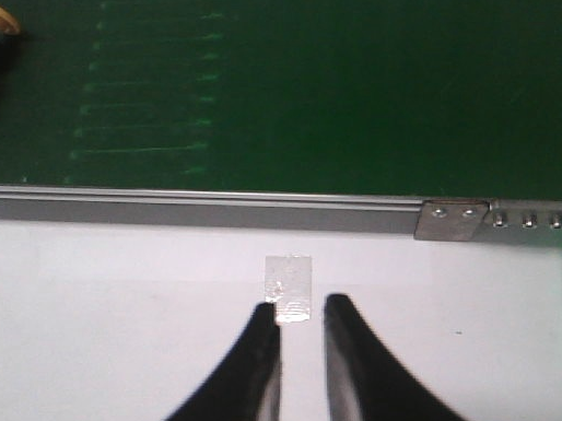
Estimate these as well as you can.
(1) From the viewpoint of this shot, is the point at <80, 35> under 14cm away?
A: No
B: Yes
Solution: A
(2) Tell me the distance between the point at <156, 168> and the point at <473, 188>.
A: 9.2cm
B: 17.4cm
Solution: B
(3) Find the distance between the point at <285, 140> and the point at <464, 78>.
A: 26.0cm
B: 16.7cm
C: 10.7cm
D: 6.8cm
Solution: C
(4) Camera distance of the point at <464, 78>?
A: 30.0cm
B: 11.1cm
C: 18.2cm
D: 6.7cm
Solution: A
